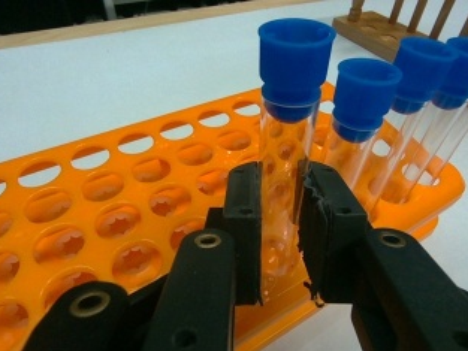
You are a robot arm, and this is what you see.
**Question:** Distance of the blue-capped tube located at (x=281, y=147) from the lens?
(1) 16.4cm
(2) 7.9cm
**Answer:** 2

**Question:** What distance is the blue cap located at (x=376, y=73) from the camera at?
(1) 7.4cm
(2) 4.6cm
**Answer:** 1

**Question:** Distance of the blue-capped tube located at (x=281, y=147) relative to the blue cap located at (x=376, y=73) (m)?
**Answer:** 0.027m.

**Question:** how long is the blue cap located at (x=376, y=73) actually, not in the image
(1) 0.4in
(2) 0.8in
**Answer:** 2

